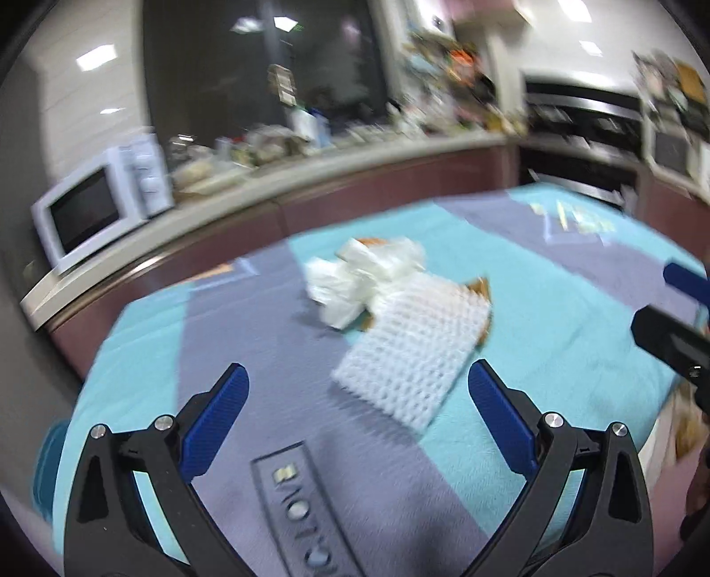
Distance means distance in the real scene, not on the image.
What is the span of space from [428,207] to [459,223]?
8.7 centimetres

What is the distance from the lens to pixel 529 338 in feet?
0.643

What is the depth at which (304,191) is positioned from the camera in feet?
2.266

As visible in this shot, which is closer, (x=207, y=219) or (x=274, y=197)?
(x=207, y=219)

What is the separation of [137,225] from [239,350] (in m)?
0.617

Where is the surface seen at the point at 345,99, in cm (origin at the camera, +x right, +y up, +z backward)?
(-6.7, 118.1, -142.6)

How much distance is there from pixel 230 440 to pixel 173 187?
0.910 metres

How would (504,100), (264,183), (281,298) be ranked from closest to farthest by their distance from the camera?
(281,298) < (264,183) < (504,100)

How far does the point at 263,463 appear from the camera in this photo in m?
0.145

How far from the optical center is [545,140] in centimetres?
116.8

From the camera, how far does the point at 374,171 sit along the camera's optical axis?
0.814 meters

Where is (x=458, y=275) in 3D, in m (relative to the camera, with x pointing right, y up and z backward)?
(0.113, 0.013, -0.286)

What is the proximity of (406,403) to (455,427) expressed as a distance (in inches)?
1.44

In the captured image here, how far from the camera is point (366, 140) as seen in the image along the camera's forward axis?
125.3cm

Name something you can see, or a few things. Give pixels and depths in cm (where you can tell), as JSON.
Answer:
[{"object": "blue bin", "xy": [47, 461]}, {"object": "crumpled white tissue", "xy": [363, 275], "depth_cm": 22.7}, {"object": "white foam mesh sheet", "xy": [413, 350]}]

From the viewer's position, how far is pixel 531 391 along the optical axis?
0.155 m

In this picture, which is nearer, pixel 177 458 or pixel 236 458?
pixel 177 458

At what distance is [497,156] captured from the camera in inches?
53.85
